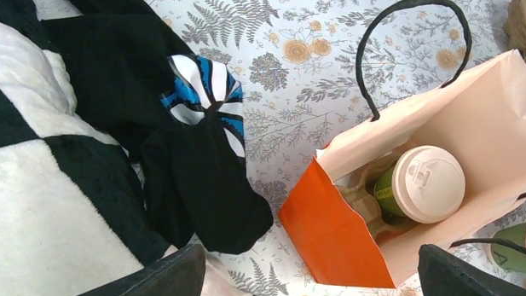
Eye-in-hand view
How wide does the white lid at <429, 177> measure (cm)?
8.6 centimeters

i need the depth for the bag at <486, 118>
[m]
0.373 meters

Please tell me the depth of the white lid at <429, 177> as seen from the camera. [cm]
41.8 centimeters

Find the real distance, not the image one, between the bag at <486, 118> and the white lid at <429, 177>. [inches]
3.4 inches

